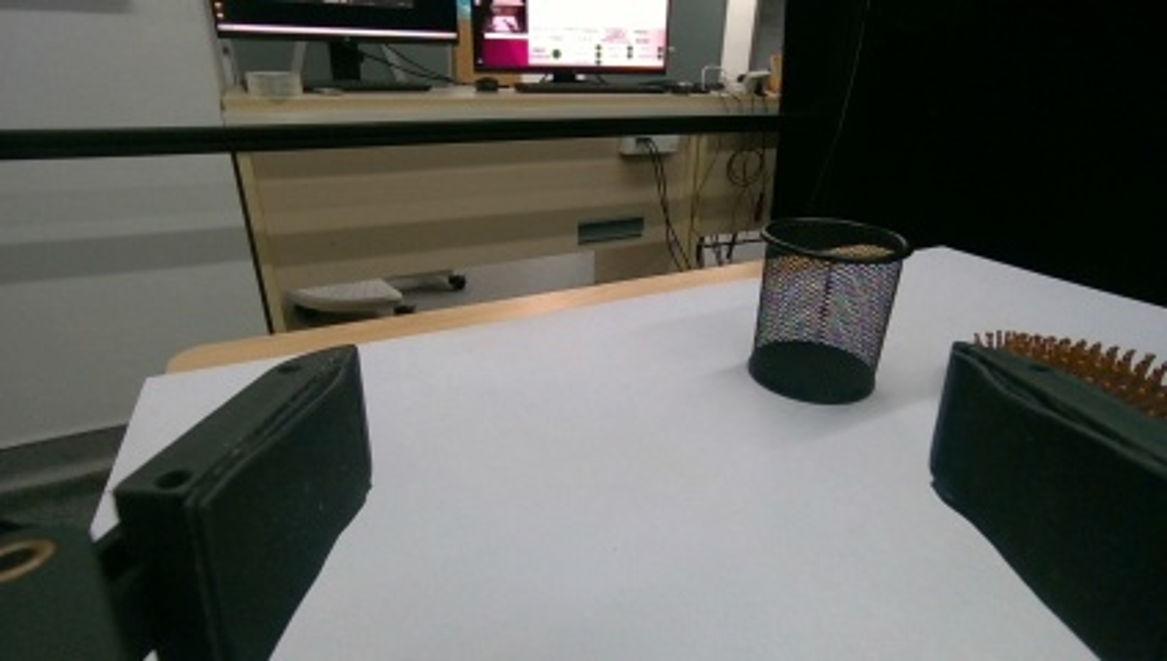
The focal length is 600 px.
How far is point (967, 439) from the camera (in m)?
0.08
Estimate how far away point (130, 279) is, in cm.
120.2
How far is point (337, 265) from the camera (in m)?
1.43
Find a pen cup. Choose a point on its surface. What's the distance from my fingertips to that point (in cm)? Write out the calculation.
Where the fingertips would meet: at (639, 364), depth ≈ 11.2 cm
Pen cup: at (832, 257), depth ≈ 33.2 cm
Forward = object depth - fingertip depth = 33.2 - 11.2 = 22.0 cm
Right of the fingertips ≈ 12.9 cm
Down from the fingertips ≈ -4.7 cm
Distance = sqrt(forward^2 + right^2 + down^2) = sqrt(22.0^2 + 12.9^2 + (-4.7)^2) = 25.9 cm
